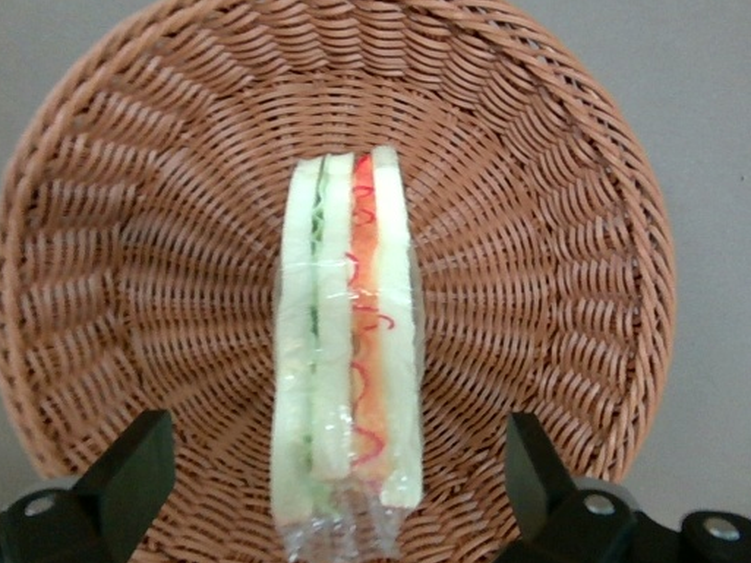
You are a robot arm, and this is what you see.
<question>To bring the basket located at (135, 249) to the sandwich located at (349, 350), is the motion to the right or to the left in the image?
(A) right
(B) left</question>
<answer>A</answer>
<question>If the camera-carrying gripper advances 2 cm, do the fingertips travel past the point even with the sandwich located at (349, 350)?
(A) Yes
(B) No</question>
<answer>B</answer>
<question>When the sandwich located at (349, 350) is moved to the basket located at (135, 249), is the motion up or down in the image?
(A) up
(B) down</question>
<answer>A</answer>
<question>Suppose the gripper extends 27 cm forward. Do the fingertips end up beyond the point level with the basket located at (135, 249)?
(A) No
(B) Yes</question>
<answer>B</answer>
